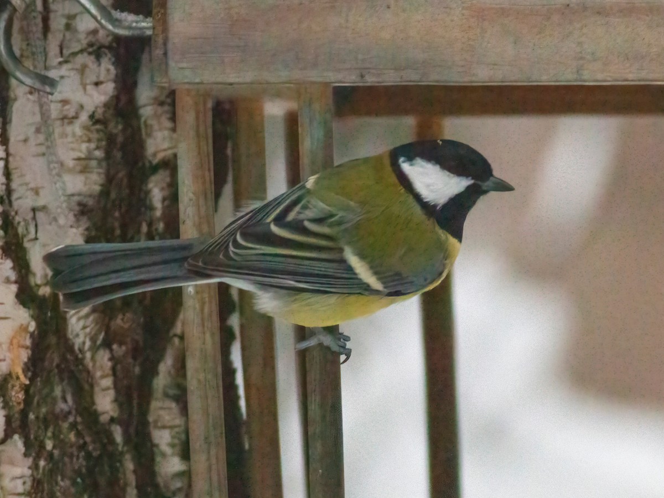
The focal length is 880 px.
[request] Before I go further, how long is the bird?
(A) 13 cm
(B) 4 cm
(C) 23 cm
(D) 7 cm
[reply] (A) 13 cm
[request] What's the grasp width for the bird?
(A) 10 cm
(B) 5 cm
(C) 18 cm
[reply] (B) 5 cm
